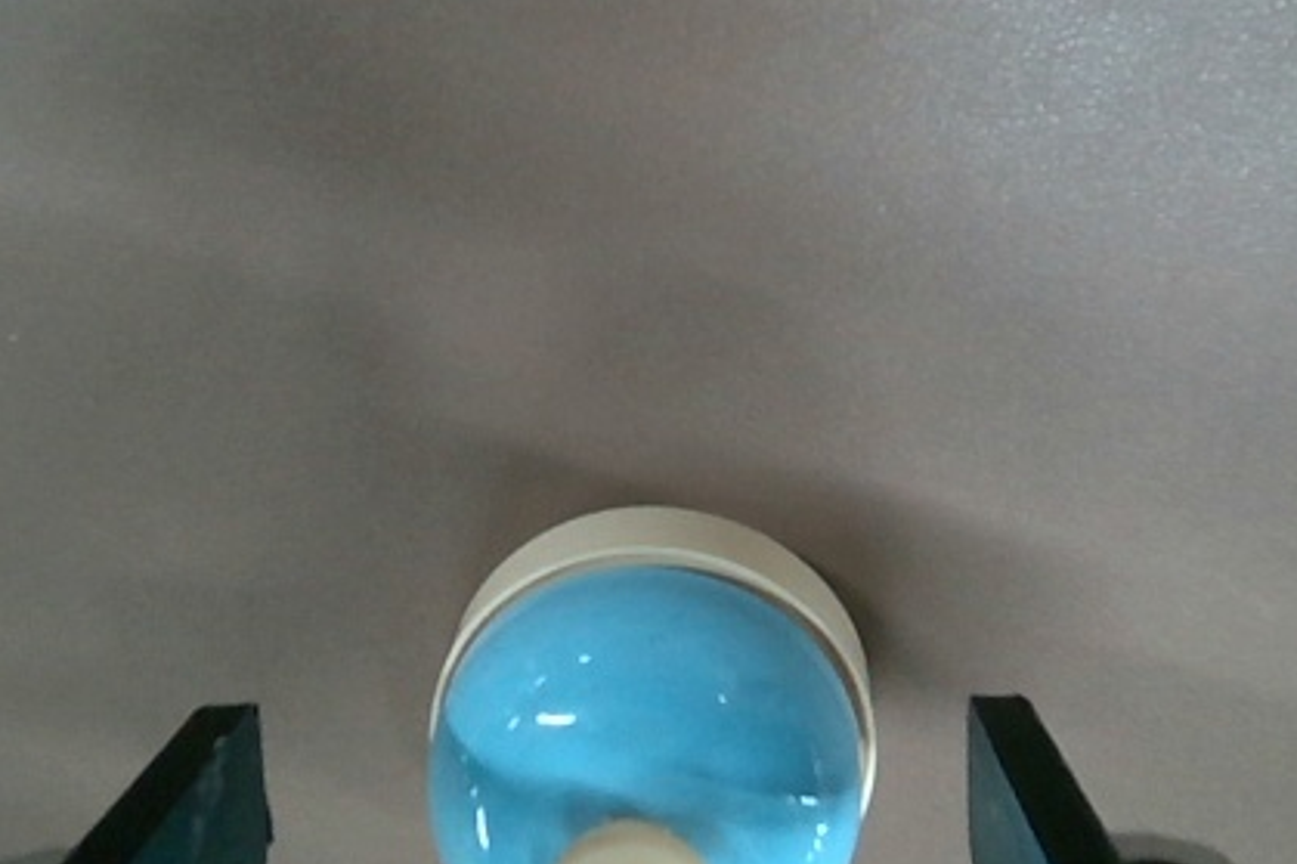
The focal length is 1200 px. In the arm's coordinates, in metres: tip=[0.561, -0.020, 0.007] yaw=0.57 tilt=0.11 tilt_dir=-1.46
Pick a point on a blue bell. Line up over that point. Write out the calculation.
Blue bell: at (651, 744)
Spot straight below the gripper: (615, 722)
Error right in the picture ≈ 0.006 m
Error up in the picture ≈ 0.010 m
Picture right, in the arm's axes = (cos(yaw), sin(yaw)) = (cos(0.57), sin(0.57)) = (0.842, 0.540)
Picture up, in the arm's axes = (-sin(yaw), cos(yaw)) = (-0.540, 0.842)
Move = error right * picture right + error up * picture up = 0.006 * (0.842, 0.540) + 0.010 * (-0.540, 0.842) = (0.000, 0.012) m
New position = tip + move = (0.561, -0.020) + (0.000, 0.012) = (0.561, -0.008) m
Distance to move = sqrt(0.000^2 + 0.012^2) = 0.012 m
Lined up before moving (within 0.02 m)? 0.012 < 0.02, so yes
